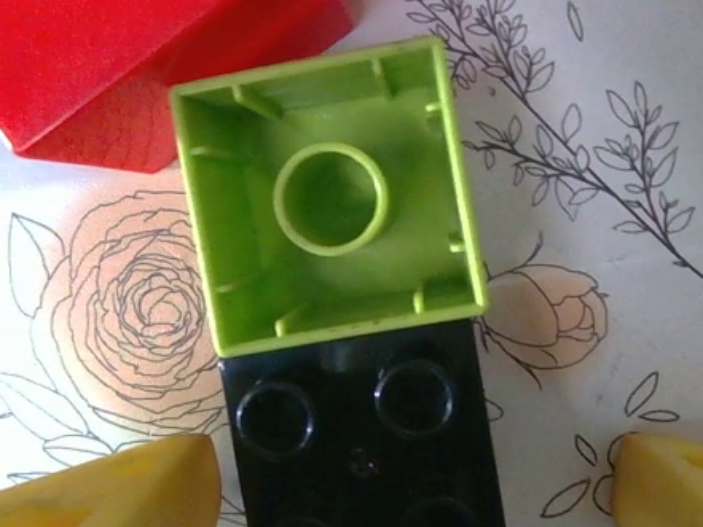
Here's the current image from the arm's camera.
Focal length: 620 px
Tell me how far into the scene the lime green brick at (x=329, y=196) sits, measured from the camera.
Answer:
approx. 9.0 centimetres
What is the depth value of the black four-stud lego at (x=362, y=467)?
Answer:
approx. 7.7 centimetres
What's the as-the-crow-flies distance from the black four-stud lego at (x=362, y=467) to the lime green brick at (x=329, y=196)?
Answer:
approx. 3.7 centimetres
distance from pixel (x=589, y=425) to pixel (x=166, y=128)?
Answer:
approx. 7.4 centimetres
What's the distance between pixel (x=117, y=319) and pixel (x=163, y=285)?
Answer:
approx. 0.9 centimetres
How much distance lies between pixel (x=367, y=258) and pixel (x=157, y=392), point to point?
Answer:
approx. 3.9 centimetres
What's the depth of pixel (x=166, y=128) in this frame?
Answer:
approx. 8.3 centimetres
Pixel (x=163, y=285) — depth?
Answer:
approx. 9.8 centimetres
